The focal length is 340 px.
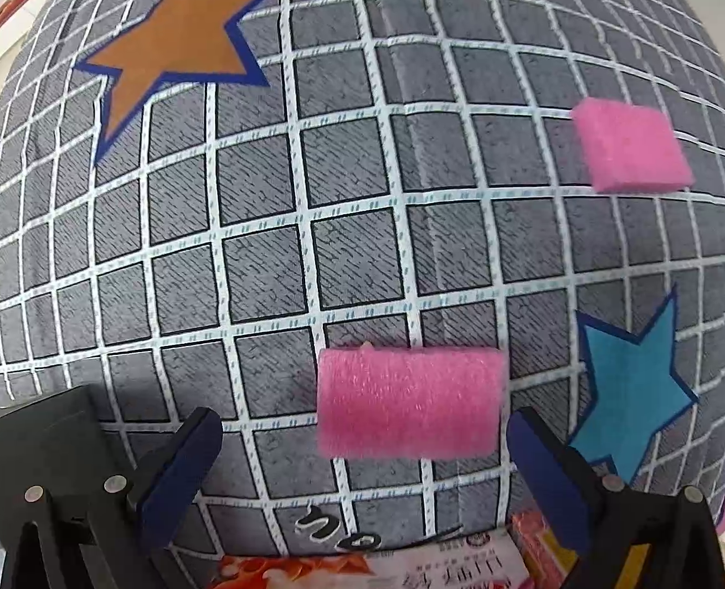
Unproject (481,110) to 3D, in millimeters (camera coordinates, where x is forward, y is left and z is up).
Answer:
(157, -64, 100)

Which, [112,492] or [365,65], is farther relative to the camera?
[365,65]

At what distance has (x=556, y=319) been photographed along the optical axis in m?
0.16

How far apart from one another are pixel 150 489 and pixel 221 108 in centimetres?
17.8

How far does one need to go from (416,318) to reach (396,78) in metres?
0.13

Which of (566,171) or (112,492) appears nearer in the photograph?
(112,492)

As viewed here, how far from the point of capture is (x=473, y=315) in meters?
0.16

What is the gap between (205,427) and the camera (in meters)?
0.10

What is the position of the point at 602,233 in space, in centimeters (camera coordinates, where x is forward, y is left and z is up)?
(15.6, -13.6, 3.7)

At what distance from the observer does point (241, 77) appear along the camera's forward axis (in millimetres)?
154

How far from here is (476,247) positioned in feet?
0.51

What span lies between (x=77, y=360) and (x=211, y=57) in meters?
0.20

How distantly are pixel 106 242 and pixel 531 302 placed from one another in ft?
0.78

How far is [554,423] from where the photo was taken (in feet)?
0.52

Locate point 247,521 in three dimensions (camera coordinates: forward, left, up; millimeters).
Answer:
(160, 68, -133)

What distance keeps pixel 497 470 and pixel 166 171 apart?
9.60 inches

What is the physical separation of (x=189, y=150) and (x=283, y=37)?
0.283 ft

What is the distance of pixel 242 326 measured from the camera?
15.7 cm

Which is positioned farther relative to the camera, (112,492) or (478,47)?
(478,47)

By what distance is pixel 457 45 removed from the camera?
156 millimetres

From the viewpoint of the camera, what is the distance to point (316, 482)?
159 millimetres
